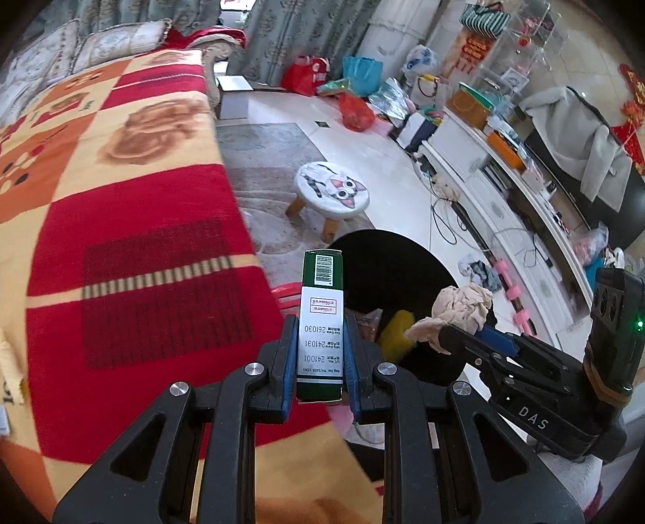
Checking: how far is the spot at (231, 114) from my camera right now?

approx. 1.181 metres

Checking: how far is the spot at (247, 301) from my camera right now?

approx. 0.185 metres

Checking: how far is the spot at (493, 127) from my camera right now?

approx. 1.054 metres

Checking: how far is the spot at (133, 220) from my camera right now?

approx. 0.185 metres

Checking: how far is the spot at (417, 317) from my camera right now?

approx. 0.346 metres

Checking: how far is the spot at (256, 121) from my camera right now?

approx. 1.253 metres

